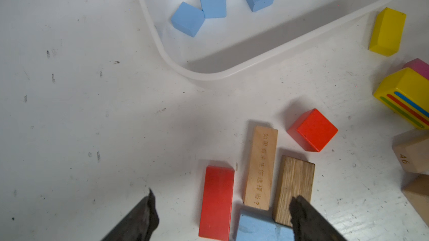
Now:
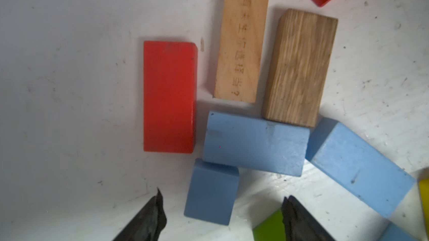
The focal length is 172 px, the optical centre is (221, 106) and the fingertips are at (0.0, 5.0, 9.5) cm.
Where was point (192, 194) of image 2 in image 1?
out of view
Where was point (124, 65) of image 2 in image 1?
[190, 174]
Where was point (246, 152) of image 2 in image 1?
out of view
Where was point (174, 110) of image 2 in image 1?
[220, 211]
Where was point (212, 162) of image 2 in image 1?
out of view
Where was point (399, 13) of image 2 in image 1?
[354, 158]
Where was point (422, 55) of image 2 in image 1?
[372, 184]
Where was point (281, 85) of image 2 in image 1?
[284, 201]
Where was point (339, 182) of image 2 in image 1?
out of view
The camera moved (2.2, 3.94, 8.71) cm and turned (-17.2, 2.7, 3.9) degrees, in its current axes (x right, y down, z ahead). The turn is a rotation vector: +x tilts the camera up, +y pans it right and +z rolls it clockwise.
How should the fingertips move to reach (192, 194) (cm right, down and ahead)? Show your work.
Same point in image 1: out of view, so can't triangulate
Depth ~ 10.5 cm
Right of the camera ~ -1.8 cm
Down from the camera ~ 5.0 cm
From the fingertips = (right, down, depth) - fingertips = (-1.8, 5.0, 10.5) - (0.0, 5.0, 9.5) = (-1.8, 0.0, 1.0) cm
Would closing now pinch that exact spot? maybe
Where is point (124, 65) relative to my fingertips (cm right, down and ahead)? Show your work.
Same point in image 1: (190, 174)
Lens distortion: small
Corrected for the turn = (190, 174) rotated by (17.2, -2.7, -3.9) degrees = (187, 122)
Parallax in x = 187 - 124 = 63 px
Pixels from centre = 187 - 221 = -34 px
Depth = (focal length * move right - pixels from centre * move ahead) / parallax = (172 * 2.2 - (-34) * 8.71) / 63 = (378.4 - (-296.14)) / 63 = 674.54 / 63 = 10.7 cm
Right of the camera ~ -6.0 cm
Down from the camera ~ -2.4 cm
From the fingertips = (right, down, depth) - fingertips = (-6.0, -2.4, 10.7) - (0.0, 5.0, 9.5) = (-6.0, -7.4, 1.2) cm
Would closing now pinch that exact spot? no
